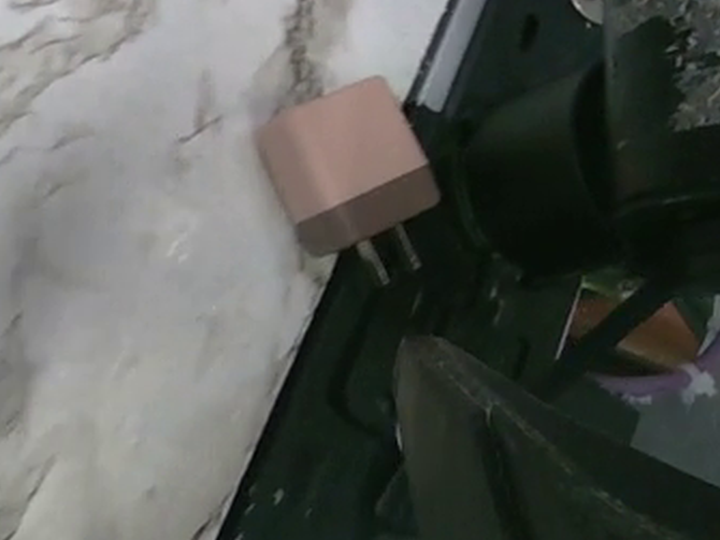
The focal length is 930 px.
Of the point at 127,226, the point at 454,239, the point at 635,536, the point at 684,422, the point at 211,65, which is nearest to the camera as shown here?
the point at 635,536

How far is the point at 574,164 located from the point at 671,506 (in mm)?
193

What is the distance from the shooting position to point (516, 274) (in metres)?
0.33

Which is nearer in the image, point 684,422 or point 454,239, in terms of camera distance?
point 454,239

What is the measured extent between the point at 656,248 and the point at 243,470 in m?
0.13

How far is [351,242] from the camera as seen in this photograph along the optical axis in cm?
28.4

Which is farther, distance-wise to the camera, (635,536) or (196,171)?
(196,171)

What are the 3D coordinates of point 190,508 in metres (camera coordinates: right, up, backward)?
(-0.050, -0.069, -0.268)

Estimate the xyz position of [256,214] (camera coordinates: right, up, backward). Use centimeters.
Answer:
(-3.3, 1.8, -29.2)

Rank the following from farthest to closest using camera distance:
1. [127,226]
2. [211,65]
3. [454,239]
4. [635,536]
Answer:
[454,239] → [211,65] → [127,226] → [635,536]

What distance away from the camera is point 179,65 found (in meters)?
0.28

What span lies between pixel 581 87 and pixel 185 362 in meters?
0.14

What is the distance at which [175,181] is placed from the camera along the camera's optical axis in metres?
0.28

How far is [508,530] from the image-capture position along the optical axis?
10.5 centimetres

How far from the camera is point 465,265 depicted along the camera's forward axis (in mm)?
322

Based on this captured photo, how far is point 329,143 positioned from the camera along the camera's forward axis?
11.02 inches

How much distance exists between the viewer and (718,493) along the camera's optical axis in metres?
0.09

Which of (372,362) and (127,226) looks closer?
(127,226)

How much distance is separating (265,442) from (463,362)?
164 millimetres

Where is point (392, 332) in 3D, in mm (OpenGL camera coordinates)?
(9, -20, -306)

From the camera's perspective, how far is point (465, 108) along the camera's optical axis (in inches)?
13.01

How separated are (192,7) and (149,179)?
0.193ft

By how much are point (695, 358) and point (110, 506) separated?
225mm
